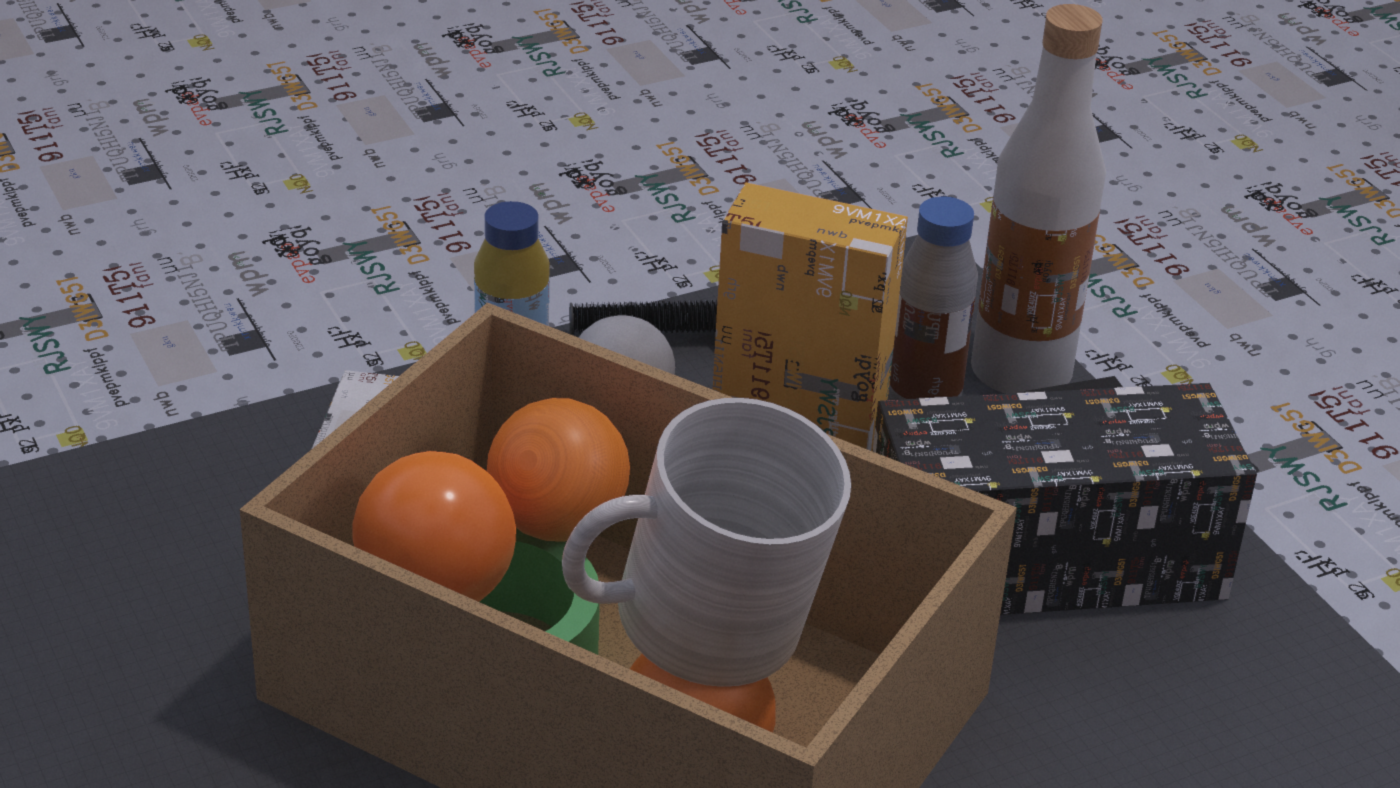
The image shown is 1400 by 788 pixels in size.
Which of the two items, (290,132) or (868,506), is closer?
(868,506)

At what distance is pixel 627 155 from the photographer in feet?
9.369

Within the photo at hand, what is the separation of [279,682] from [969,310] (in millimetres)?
436

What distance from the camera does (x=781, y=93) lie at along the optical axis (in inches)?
117.54

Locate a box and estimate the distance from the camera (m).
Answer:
(1093,487), 1.224 m

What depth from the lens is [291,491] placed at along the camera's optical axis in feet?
3.755

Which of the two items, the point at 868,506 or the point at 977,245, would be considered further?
the point at 977,245

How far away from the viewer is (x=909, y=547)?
118.8 cm

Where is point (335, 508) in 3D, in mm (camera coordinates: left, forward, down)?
(176, 1185, 55)

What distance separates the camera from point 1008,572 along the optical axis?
1251 mm

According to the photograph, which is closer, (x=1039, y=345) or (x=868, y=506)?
(x=868, y=506)

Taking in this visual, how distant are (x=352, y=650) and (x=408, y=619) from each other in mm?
49

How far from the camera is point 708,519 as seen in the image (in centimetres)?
115.6

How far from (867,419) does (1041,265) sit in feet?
0.500

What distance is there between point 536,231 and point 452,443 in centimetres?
15.5

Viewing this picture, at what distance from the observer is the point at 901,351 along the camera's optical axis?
137.6 cm

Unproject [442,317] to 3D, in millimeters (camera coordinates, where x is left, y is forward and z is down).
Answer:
(271, 2581, -80)

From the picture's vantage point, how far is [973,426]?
49.40 inches
